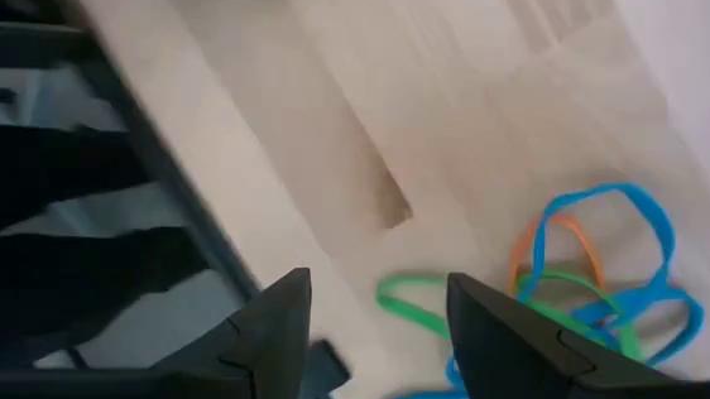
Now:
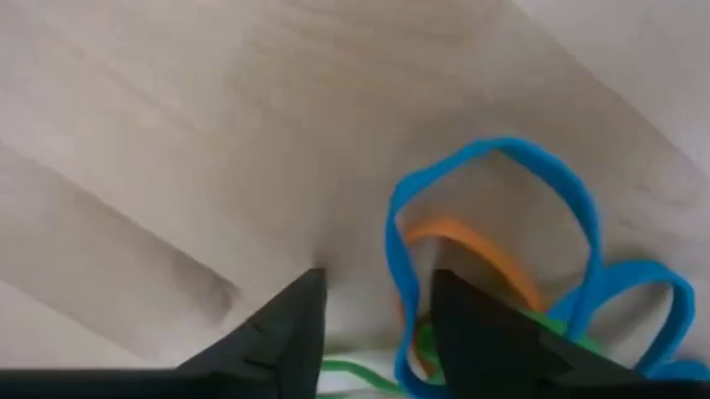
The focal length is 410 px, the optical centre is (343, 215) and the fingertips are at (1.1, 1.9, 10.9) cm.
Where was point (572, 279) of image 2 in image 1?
[636, 283]
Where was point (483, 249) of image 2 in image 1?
[587, 247]
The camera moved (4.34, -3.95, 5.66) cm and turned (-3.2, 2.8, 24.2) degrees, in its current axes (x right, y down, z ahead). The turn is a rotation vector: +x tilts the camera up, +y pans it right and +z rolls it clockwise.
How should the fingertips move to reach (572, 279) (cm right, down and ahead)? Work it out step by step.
Same point in image 1: (636, 283)
Lens distortion: small
Corrected for the turn = (636, 283) rotated by (3.2, -2.8, -24.2) degrees = (605, 141)
Parallax in y = 141 − 279 = -138 px
Pixels from centre = 141 − 215 = -74 px
Depth = (focal length × move down − pixels from centre × move ahead) / parallax = (410 × (-3.95) − (-74) × 5.66) / (-138) = (-1619.5 − (-418.84)) / (-138) = -1200.66 / (-138) = 8.7 cm
Right of the camera = (x − centre x) × depth / focal length = (572 − 343) × 8.7 / 410 = 4.9 cm
Down from the camera = (y − centre y) × depth / focal length = (279 − 215) × 8.7 / 410 = 1.4 cm
From the fingertips = (right, down, depth) − fingertips = (4.9, 1.4, 8.7) − (1.1, 1.9, 10.9) = (3.8, -0.5, -2.2) cm
Between the fingers? maybe
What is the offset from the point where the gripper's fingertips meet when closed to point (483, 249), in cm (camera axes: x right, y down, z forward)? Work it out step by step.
Same point in image 1: (587, 247)
Lens distortion: small
Corrected for the turn = (587, 247) rotated by (3.2, -2.8, -24.2) degrees = (549, 128)
Parallax in y = 128 − 249 = -121 px
Pixels from centre = 128 − 215 = -87 px
Depth = (focal length × move down − pixels from centre × move ahead) / parallax = (410 × (-3.95) − (-87) × 5.66) / (-121) = (-1619.5 − (-492.42)) / (-121) = -1127.08 / (-121) = 9.3 cm
Right of the camera = (x − centre x) × depth / focal length = (483 − 343) × 9.3 / 410 = 3.2 cm
Down from the camera = (y − centre y) × depth / focal length = (249 − 215) × 9.3 / 410 = 0.8 cm
From the fingertips = (right, down, depth) − fingertips = (3.2, 0.8, 9.3) − (1.1, 1.9, 10.9) = (2.1, -1.1, -1.6) cm
Between the fingers? maybe
